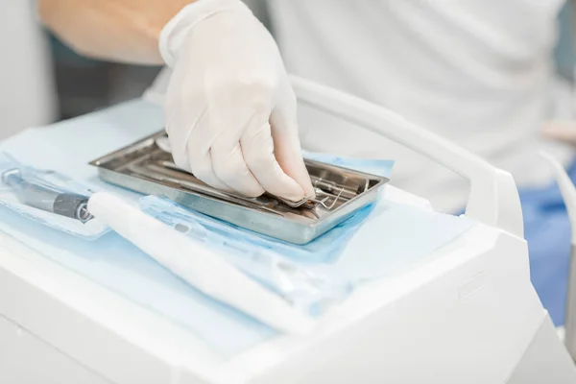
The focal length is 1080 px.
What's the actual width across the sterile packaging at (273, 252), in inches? About 3.3 in, judging by the image.
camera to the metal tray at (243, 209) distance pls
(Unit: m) Roughly 0.677 m from the viewpoint.
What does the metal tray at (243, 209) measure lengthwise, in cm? close to 18.8 cm
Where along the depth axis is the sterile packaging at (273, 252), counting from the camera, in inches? The depth is 25.6 in.
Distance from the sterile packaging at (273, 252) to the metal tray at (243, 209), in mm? About 42 mm.
